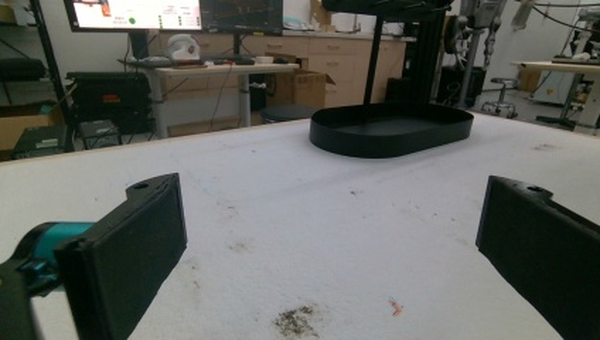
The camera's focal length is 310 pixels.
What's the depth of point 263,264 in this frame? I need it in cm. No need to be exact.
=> Approx. 20 cm.
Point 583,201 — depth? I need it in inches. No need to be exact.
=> Approx. 12 in.
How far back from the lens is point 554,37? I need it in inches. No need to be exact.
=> Approx. 120 in.
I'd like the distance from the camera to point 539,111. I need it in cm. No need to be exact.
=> Approx. 303 cm.
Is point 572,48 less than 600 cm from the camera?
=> Yes.
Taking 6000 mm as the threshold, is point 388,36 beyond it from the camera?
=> No.
